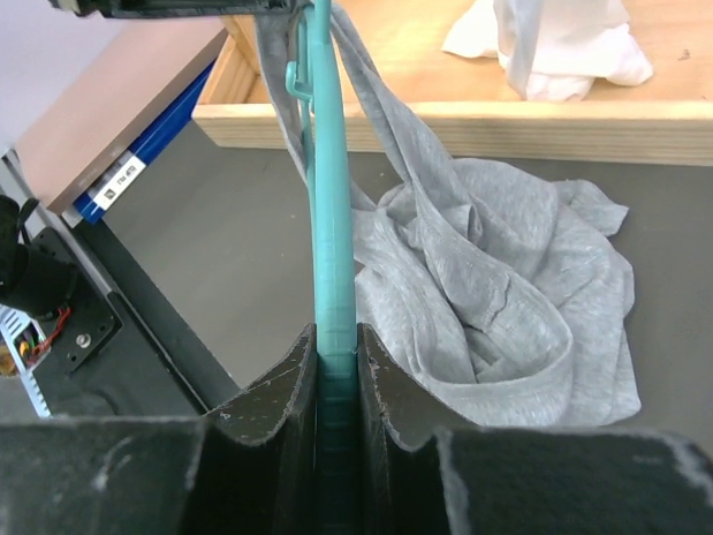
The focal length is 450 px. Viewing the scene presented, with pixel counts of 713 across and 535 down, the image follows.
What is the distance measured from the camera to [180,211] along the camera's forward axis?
48.6cm

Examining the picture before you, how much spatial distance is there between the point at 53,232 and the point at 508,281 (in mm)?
514

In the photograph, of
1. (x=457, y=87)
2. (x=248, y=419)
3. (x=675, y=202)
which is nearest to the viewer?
(x=248, y=419)

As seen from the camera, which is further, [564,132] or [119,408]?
[119,408]

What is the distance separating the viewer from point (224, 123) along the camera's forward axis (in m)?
0.459

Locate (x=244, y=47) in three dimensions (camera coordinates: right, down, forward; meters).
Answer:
(-0.121, -0.237, 0.485)

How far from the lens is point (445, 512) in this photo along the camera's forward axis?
3.5 cm

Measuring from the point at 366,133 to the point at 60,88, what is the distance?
0.519m

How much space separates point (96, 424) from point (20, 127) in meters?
0.794

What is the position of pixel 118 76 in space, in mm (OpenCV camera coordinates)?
(-316, -252, 591)

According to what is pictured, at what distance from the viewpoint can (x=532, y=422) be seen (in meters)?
0.250

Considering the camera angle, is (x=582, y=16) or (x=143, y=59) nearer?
(x=582, y=16)

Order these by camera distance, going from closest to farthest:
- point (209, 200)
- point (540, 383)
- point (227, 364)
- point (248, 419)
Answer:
point (248, 419)
point (540, 383)
point (227, 364)
point (209, 200)

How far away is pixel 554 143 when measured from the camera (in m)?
0.351

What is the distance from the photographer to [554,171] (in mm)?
365

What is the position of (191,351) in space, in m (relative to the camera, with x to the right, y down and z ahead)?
(-0.154, 0.078, 0.418)

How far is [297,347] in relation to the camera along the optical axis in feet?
0.388

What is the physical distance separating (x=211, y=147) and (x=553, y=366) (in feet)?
1.386

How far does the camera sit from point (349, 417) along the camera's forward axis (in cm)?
11.0

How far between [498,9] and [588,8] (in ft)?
0.276

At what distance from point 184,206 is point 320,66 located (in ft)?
1.202

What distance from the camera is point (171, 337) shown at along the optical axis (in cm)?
43.3
